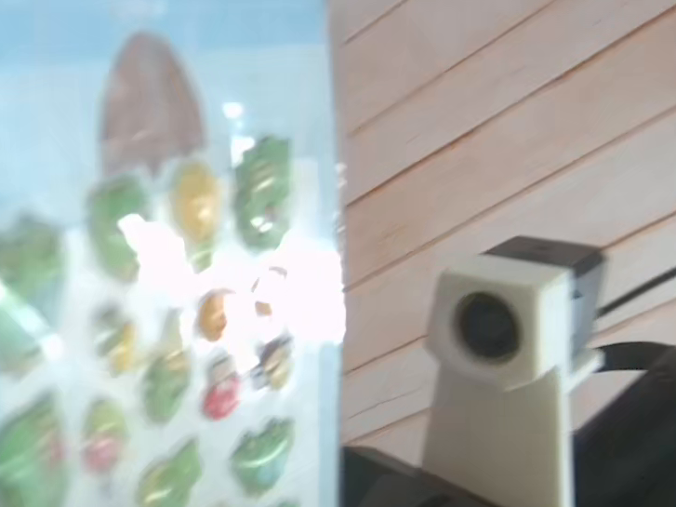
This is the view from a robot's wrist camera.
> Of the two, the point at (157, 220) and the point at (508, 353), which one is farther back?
The point at (508, 353)
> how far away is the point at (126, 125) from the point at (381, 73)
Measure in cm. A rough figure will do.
54 cm
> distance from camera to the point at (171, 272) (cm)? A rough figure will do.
10 cm
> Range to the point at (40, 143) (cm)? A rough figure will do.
8 cm
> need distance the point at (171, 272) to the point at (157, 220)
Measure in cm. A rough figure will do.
1 cm
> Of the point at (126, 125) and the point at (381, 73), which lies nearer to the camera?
The point at (126, 125)
